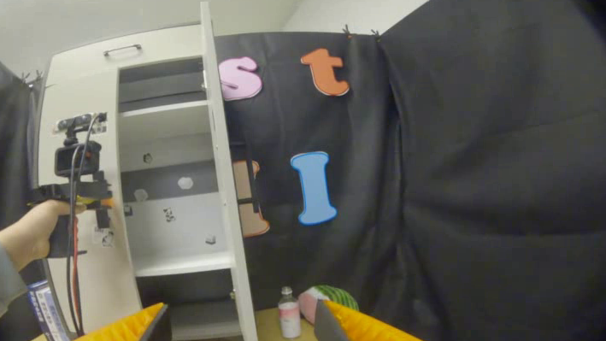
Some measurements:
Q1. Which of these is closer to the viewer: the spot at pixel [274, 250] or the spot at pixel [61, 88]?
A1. The spot at pixel [61, 88]

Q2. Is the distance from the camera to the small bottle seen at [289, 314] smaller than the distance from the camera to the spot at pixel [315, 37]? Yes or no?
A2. Yes

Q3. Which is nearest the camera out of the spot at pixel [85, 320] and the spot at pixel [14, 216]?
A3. The spot at pixel [85, 320]

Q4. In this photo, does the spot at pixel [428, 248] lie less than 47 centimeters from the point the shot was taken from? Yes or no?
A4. No

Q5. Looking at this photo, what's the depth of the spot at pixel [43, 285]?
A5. 47.1 centimeters

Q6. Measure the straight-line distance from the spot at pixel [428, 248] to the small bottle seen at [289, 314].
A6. 65.4 centimeters

